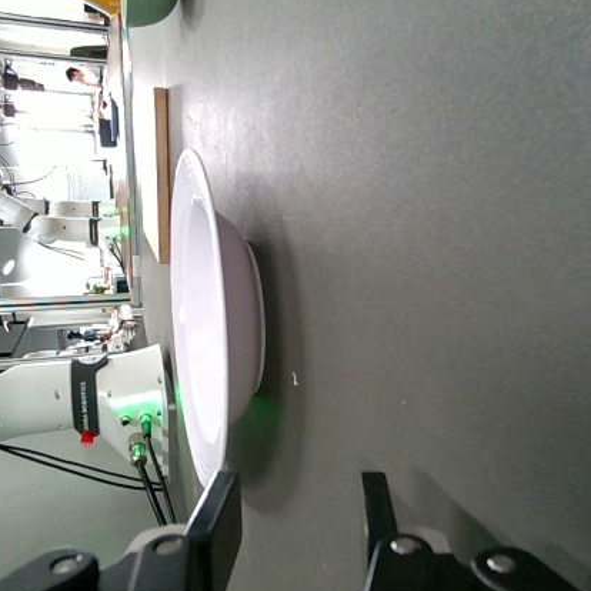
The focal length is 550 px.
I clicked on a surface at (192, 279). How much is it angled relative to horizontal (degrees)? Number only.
27
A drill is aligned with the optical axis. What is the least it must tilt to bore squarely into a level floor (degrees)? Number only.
71
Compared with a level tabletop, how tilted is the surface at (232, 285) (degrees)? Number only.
32
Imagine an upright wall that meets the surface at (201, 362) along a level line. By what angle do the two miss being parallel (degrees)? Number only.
67
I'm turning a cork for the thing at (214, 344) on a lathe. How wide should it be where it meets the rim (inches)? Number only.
7.8
